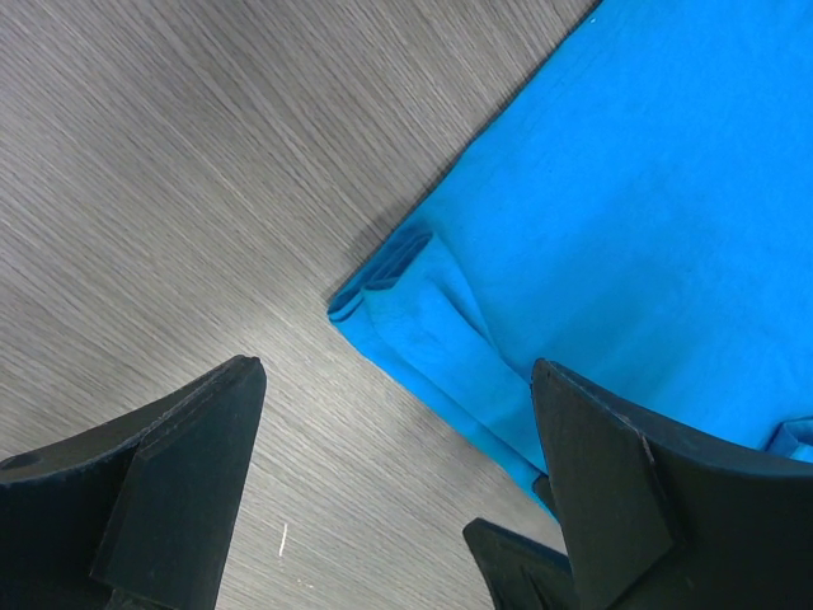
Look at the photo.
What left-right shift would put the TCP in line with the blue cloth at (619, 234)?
131 mm to the right
